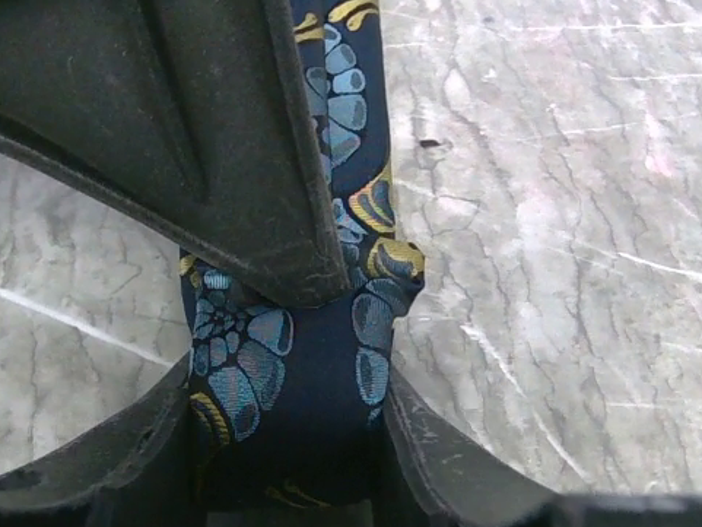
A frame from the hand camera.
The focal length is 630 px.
Q: More than 3 inches between the camera and point (x=317, y=365)?
1: Yes
2: No
A: 1
Q: More than 10 inches between the camera and point (x=587, y=440)?
1: Yes
2: No
A: 2
Q: More than 4 inches between the camera and point (x=564, y=488)?
1: Yes
2: No
A: 1
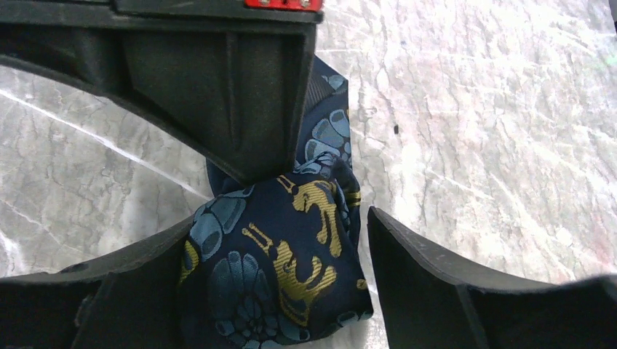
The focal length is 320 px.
Q: More than 4 inches between the camera and point (x=317, y=58)?
1: No
2: Yes
A: 2
Q: More than 5.4 inches between the camera and point (x=516, y=18)?
1: Yes
2: No
A: 1
Q: More than 15 inches between the camera and point (x=439, y=174)?
1: No
2: Yes
A: 1
